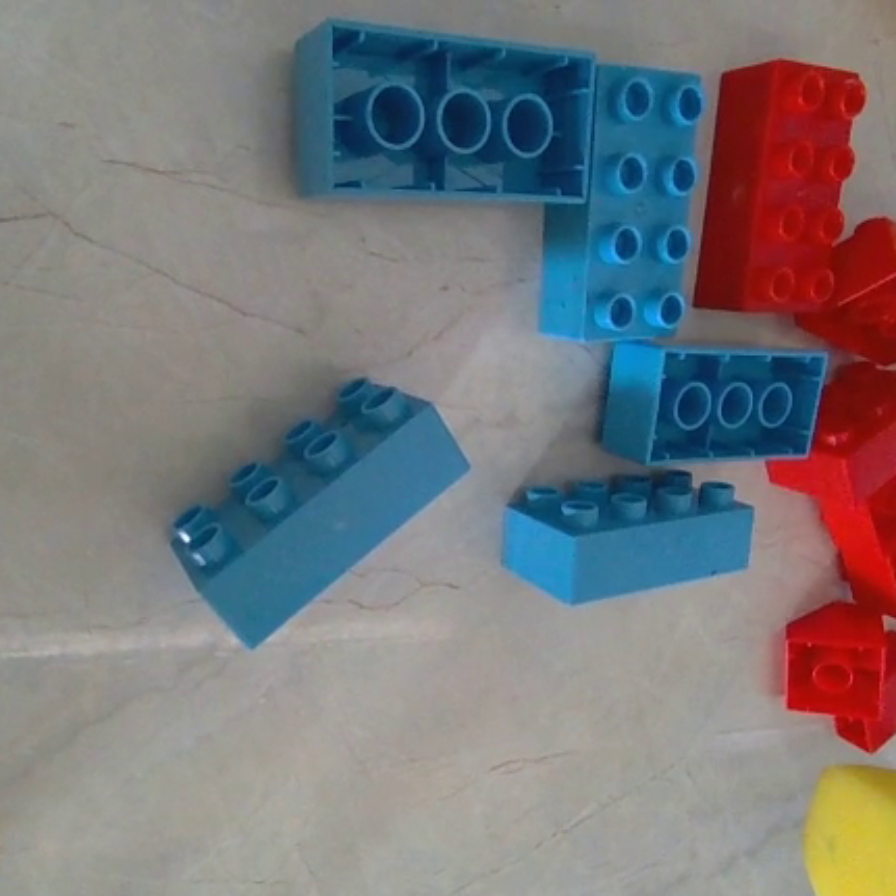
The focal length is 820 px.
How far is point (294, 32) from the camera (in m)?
0.173
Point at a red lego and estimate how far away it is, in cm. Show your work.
Location: (784, 161)
Edges: (764, 311), (797, 63)
Apparent size = √((797 - 764)² + (311 - 63)²) = 250 px
Physical size ≈ 6.2 cm
Distance = focal length × physical size / apparent size = 820 × 6.2 / 250 = 20.3 cm
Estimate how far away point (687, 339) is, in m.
0.242
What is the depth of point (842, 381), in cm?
26.3
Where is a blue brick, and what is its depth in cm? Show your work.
Location: (304, 514)
Edges: (203, 593), (433, 405)
Apparent size = √((433 - 203)² + (593 - 405)²) = 297 px
Physical size ≈ 6.2 cm
Distance = focal length × physical size / apparent size = 820 × 6.2 / 297 = 17.1 cm
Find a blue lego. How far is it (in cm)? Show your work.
Location: (406, 113)
Edges: (296, 108), (587, 116)
Apparent size = √((587 - 296)² + (116 - 108)²) = 291 px
Physical size ≈ 6.5 cm
Distance = focal length × physical size / apparent size = 820 × 6.5 / 291 = 18.3 cm
